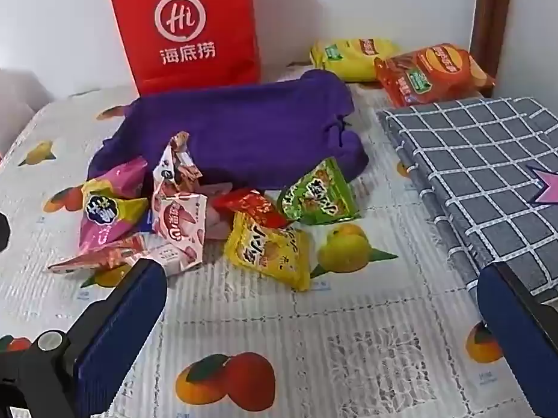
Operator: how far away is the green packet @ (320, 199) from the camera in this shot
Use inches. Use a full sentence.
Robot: The distance from the camera to the green packet @ (320, 199) is 14.6 in.
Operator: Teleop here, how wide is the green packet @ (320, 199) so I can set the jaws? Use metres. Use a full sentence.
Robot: From the image, the width of the green packet @ (320, 199) is estimated at 0.070 m.
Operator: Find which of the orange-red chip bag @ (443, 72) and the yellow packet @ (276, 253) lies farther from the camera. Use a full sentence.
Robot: From the camera's viewpoint, the farther of the orange-red chip bag @ (443, 72) and the yellow packet @ (276, 253) is the orange-red chip bag.
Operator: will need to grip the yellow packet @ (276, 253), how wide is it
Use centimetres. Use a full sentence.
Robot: The estimated width of the yellow packet @ (276, 253) is 4.3 cm.
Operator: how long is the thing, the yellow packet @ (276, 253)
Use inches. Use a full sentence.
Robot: In real life, the yellow packet @ (276, 253) is about 3.1 in long.
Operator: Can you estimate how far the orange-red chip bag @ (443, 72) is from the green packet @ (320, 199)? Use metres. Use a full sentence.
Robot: The orange-red chip bag @ (443, 72) lies at a distance from the green packet @ (320, 199) of about 0.336 m.
